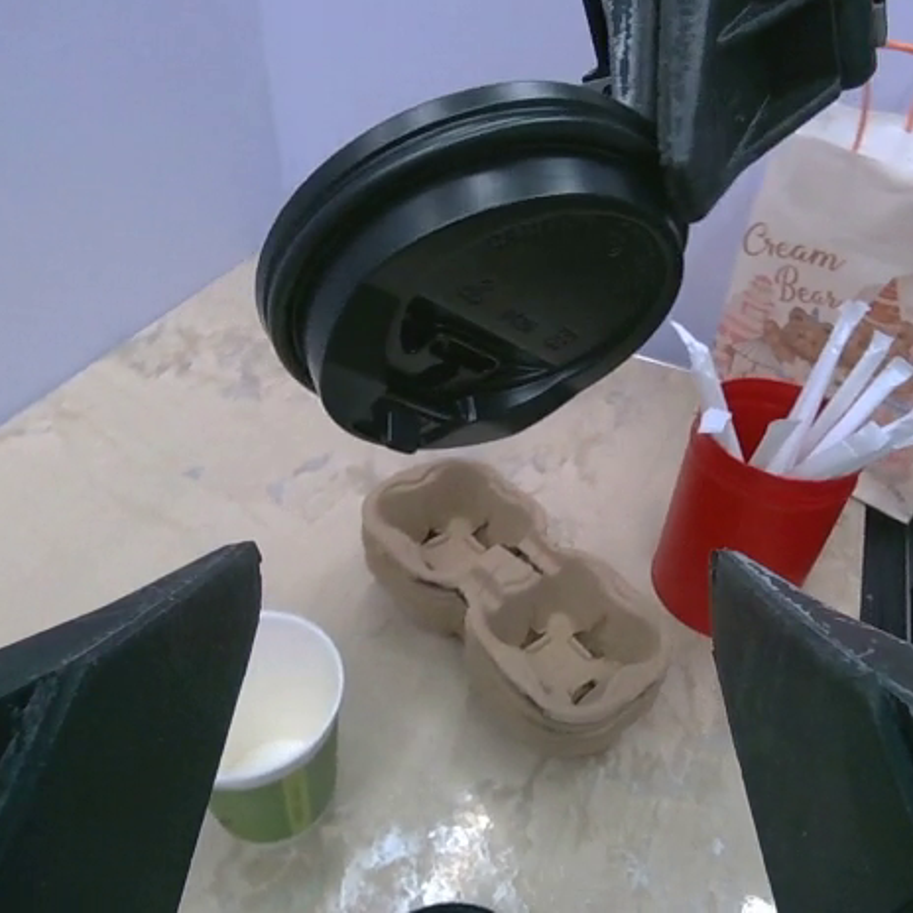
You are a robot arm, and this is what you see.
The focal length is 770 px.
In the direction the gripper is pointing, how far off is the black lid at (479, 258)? Around 0.034 meters to go.
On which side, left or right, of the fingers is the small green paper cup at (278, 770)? Going by the photo, left.
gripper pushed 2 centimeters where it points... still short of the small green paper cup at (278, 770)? yes
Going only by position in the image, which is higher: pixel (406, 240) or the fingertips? Pixel (406, 240) is higher in the image.
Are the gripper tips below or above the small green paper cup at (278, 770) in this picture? In the picture, the gripper tips are above the small green paper cup at (278, 770).
